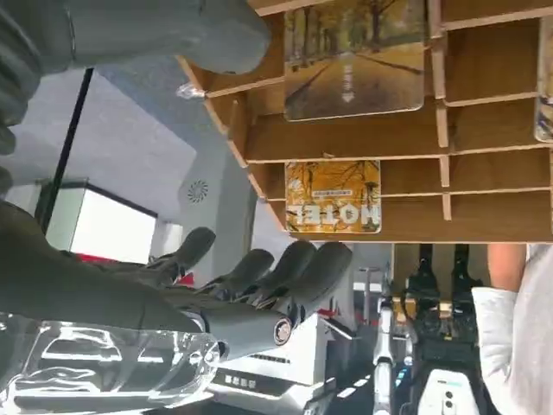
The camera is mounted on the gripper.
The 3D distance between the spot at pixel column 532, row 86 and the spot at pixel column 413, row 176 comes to 2.7 inches.
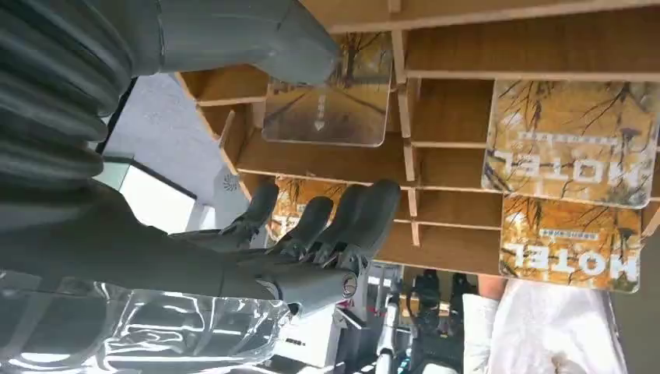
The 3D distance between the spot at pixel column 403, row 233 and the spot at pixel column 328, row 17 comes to 5.1 inches.
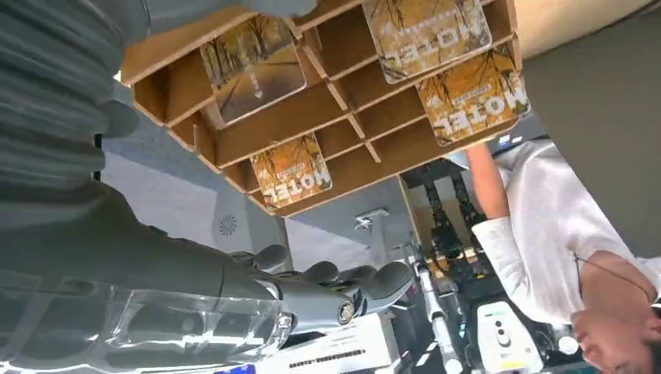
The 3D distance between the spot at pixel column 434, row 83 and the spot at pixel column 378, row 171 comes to 2.8 inches.
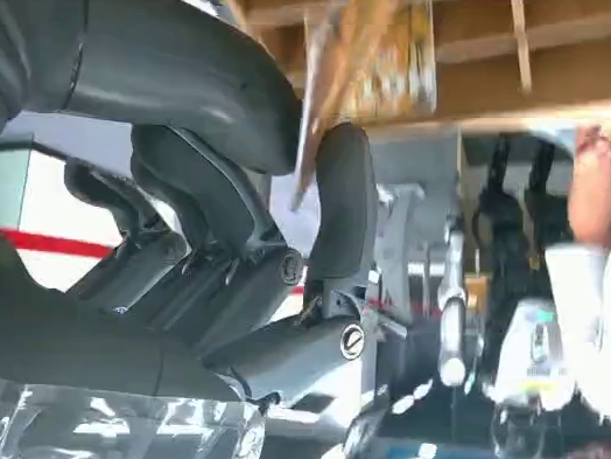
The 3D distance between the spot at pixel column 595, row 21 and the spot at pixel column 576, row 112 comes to 1.4 inches.
